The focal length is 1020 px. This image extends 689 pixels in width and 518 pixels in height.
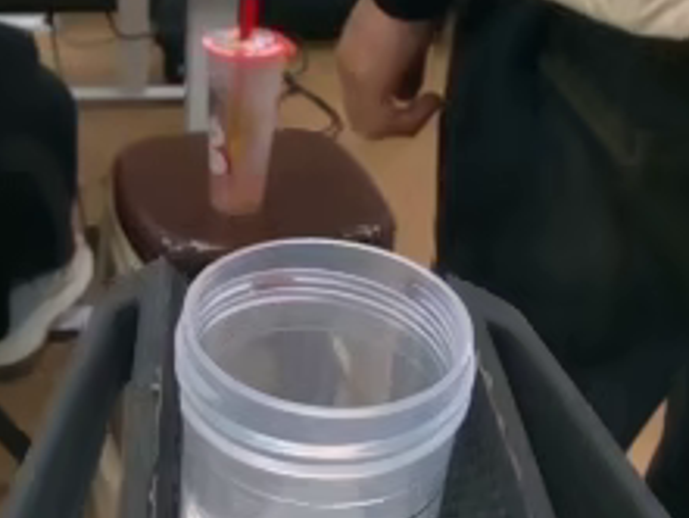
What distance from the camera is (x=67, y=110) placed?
4.021 feet

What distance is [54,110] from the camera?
1.165 meters

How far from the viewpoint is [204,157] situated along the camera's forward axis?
1171 mm

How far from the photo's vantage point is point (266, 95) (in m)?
1.018

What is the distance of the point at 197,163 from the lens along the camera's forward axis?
115.3 centimetres

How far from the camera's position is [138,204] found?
3.532 ft

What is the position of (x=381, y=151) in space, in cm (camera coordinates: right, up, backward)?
(8.0, 24.9, -244.8)

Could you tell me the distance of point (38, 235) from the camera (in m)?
1.404

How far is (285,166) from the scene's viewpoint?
1161 millimetres

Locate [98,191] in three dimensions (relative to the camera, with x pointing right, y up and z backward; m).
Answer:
(-0.513, 0.138, -2.080)

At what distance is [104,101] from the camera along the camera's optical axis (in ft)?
8.212
